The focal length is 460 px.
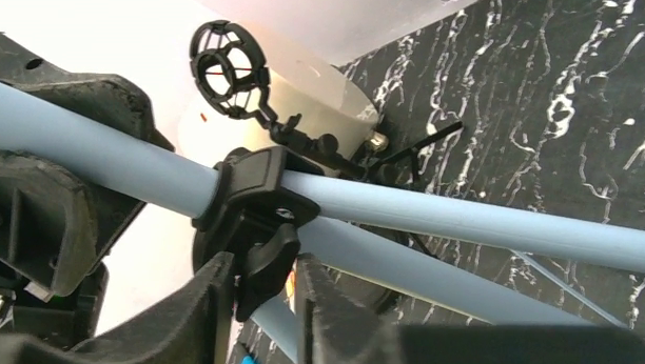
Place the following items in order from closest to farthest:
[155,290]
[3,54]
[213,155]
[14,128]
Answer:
[14,128] < [3,54] < [213,155] < [155,290]

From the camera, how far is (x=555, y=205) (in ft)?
1.280

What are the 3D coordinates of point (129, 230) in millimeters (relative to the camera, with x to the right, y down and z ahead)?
(-349, 88, 793)

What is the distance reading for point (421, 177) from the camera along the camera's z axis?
558 mm

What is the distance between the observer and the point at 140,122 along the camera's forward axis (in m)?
0.142

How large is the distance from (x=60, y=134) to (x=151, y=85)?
2.461 ft

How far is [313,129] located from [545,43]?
10.25 inches

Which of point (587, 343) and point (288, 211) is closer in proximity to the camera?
point (587, 343)

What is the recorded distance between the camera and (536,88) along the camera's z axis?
458 mm

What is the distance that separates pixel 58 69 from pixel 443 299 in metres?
0.182

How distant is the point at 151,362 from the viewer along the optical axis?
0.183 ft

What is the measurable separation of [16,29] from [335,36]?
0.539m

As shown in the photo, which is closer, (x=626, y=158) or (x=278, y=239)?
(x=278, y=239)

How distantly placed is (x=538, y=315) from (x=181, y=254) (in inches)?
28.65

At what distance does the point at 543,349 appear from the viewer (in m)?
0.034

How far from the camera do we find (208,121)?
0.585 metres

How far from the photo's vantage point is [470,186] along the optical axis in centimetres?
48.3

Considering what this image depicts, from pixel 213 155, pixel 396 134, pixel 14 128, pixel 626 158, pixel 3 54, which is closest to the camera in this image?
pixel 14 128

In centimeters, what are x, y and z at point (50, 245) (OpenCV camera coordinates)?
(-10.0, 2.3, 15.9)

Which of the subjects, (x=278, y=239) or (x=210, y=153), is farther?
(x=210, y=153)

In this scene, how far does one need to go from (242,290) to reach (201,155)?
47.6 cm

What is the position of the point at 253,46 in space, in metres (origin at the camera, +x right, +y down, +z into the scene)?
(-0.065, -0.125, 0.426)

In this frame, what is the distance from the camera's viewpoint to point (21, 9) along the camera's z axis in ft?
2.412
